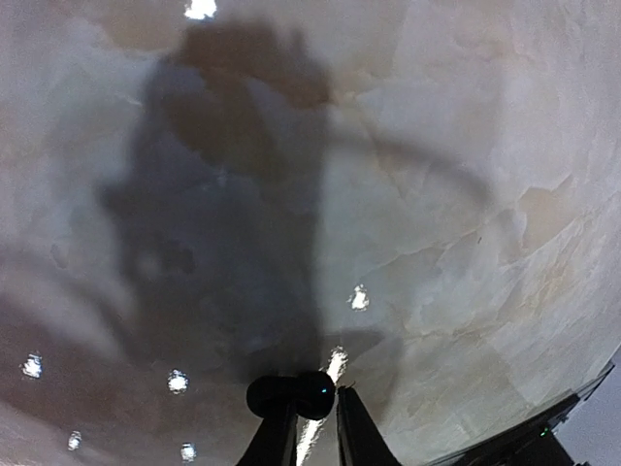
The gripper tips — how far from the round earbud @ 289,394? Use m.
Approximately 0.010m.
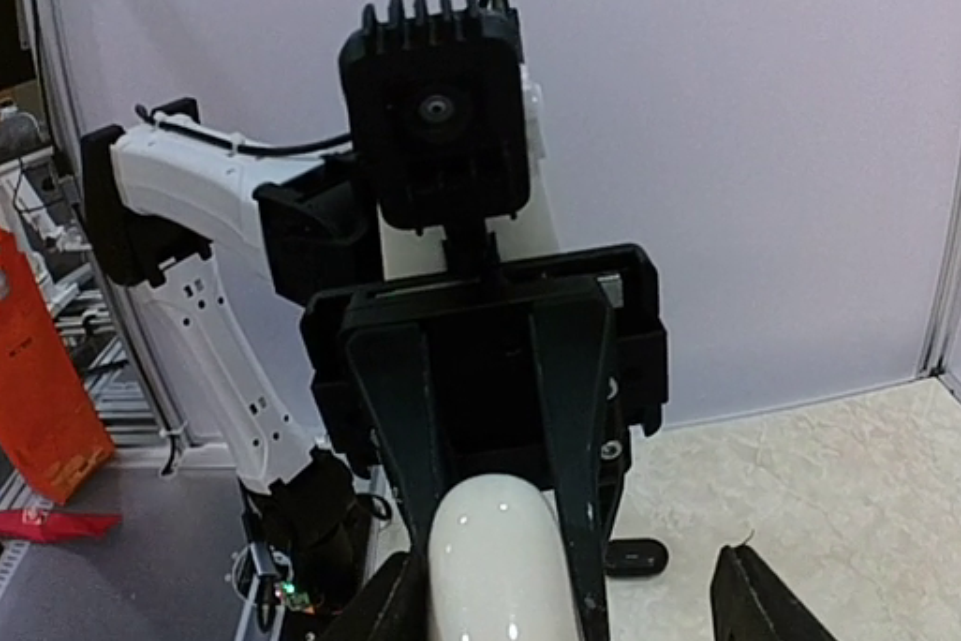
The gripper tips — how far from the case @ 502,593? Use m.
Approximately 0.014m.
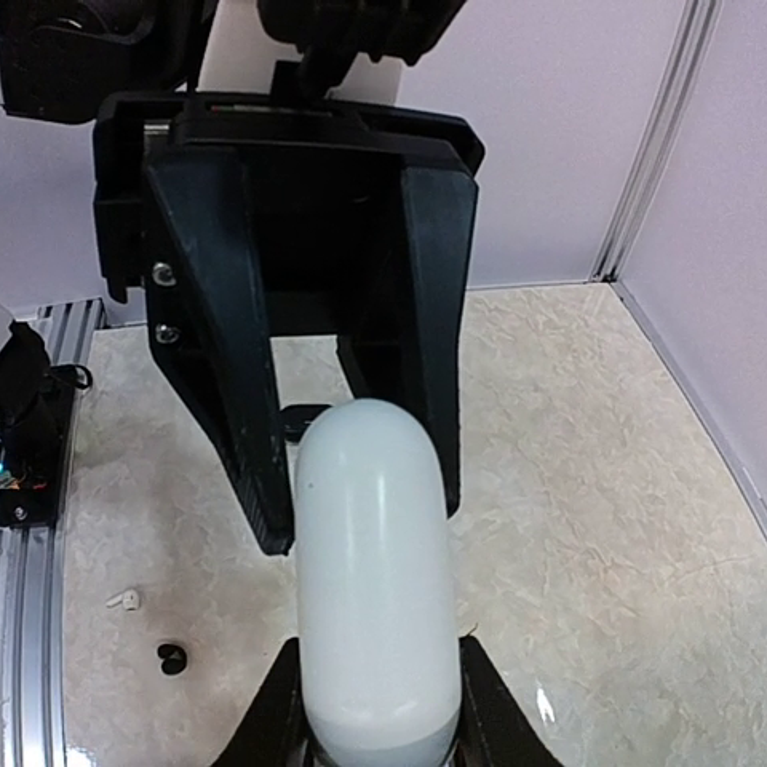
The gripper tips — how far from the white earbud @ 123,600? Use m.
Approximately 0.398m.
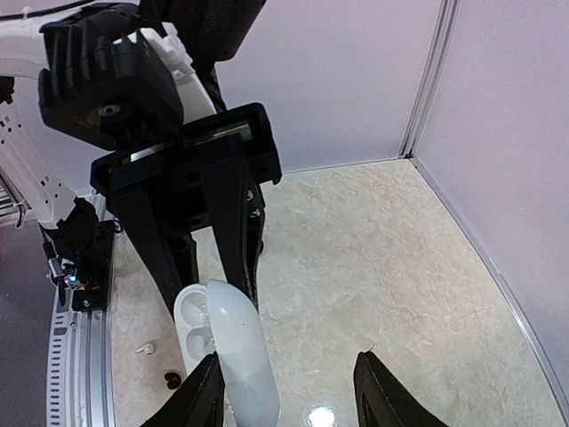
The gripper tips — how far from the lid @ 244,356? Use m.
Approximately 0.016m.
